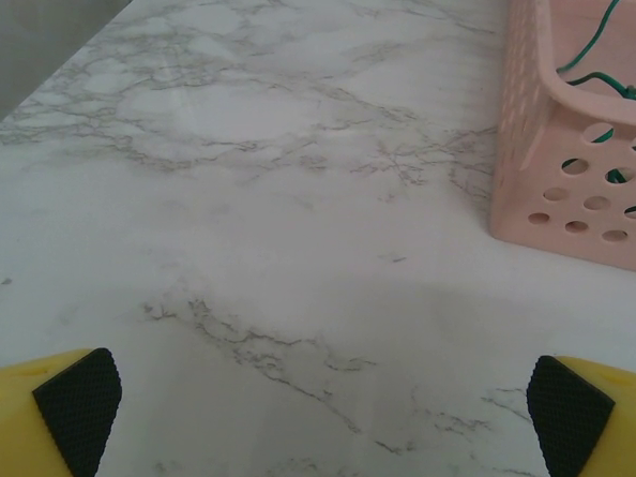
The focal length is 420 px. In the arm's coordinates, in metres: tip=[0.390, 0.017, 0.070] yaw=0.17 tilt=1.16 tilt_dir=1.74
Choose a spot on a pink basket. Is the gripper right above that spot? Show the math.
Pink basket: at (555, 204)
Where the gripper would land: (321, 440)
Offset right in the image: about 0.090 m
Offset up in the image: about 0.079 m
Image right, in the arm's axes = (cos(yaw), sin(yaw)) = (cos(0.17), sin(0.17)) = (0.986, 0.169)
Image up, in the arm's axes = (-sin(yaw), cos(yaw)) = (-0.169, 0.986)
Move = offset right * image right + offset up * image up = 0.090 * (0.986, 0.169) + 0.079 * (-0.169, 0.986) = (0.075, 0.093) m
Goal = tip + move = (0.390, 0.017) + (0.075, 0.093) = (0.465, 0.110) m
Length of the move = sqrt(0.075^2 + 0.093^2) = 0.119 m
Lined up (within 0.02 m)? 0.119 >= 0.02, so no
